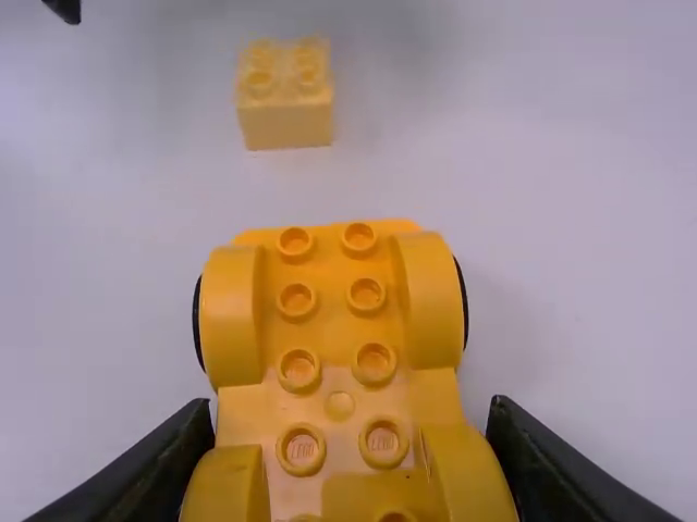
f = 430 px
> Looking at the image, how far left or right of the fingertips is the yellow wheeled chassis seen at (x=333, y=359), in centimeters? Answer in a sentence.
The arm's lateral step to align the jaws with the yellow wheeled chassis seen at (x=333, y=359) is 0.4 centimeters to the left.
> From the camera, how far is the yellow wheeled chassis seen at (x=333, y=359), in centimeters? Answer in a sentence.
The range from the camera to the yellow wheeled chassis seen at (x=333, y=359) is 8.6 centimeters.
> In the eye-in-hand camera, how far vertically is the yellow wheeled chassis seen at (x=333, y=359) from the gripper's approach line, in centimeters? Answer in a sentence.
From the hand camera's perspective, the yellow wheeled chassis seen at (x=333, y=359) is offset from the gripper centerline by 1.8 centimeters up.
